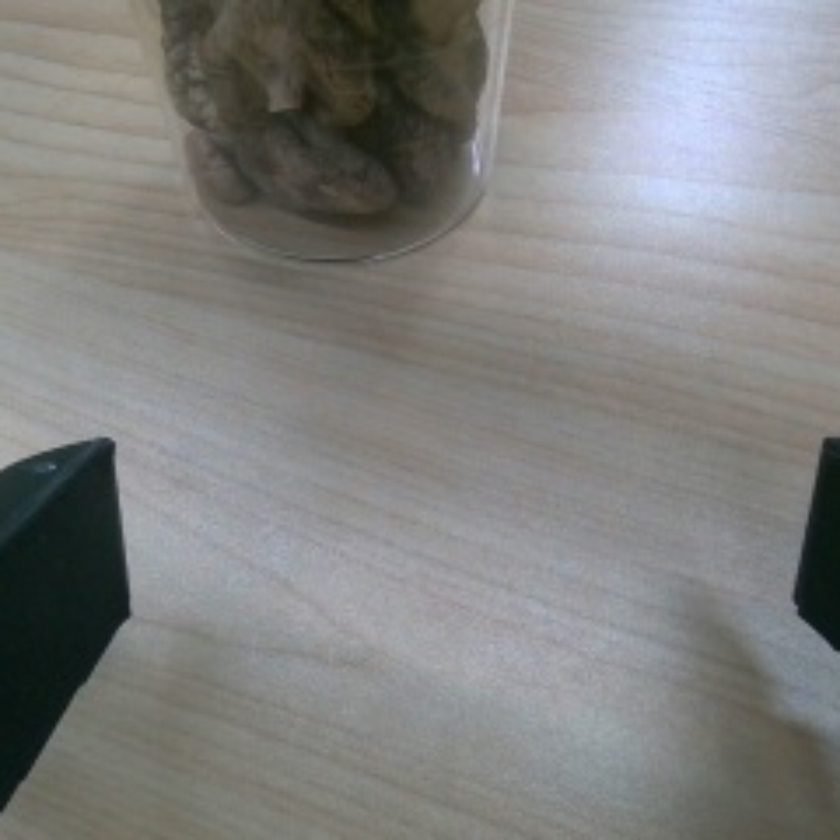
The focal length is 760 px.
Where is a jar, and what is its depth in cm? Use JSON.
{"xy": [334, 96], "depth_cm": 11.8}
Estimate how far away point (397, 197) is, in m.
0.136
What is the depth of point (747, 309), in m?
0.139
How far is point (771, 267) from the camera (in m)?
0.145
